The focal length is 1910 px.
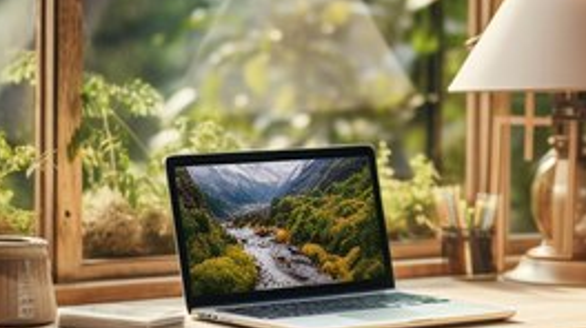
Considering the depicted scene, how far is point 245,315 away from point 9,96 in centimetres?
66

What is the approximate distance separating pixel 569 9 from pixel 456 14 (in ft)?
1.82

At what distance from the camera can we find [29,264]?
2.94m

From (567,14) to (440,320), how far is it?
70 centimetres

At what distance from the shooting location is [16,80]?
11.0ft

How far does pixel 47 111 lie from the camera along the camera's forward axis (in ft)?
11.0

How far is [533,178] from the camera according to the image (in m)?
3.92

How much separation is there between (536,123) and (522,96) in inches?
20.8

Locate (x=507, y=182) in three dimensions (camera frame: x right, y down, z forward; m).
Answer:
(0.43, 0.04, 3.87)

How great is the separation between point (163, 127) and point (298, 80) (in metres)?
0.34

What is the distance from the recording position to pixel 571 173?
3536 millimetres

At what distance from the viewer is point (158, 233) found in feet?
11.6

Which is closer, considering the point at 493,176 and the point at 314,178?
the point at 314,178

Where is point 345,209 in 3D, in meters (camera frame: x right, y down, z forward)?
(0.09, 0.08, 3.26)

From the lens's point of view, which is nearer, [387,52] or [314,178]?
[314,178]

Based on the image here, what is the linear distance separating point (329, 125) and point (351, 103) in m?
0.07

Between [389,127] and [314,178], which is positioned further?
[389,127]

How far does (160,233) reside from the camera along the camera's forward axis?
3.53 meters

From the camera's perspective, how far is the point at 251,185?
10.4 ft

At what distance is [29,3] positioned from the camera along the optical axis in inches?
132

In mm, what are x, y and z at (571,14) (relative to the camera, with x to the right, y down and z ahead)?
(494, -266, 3389)
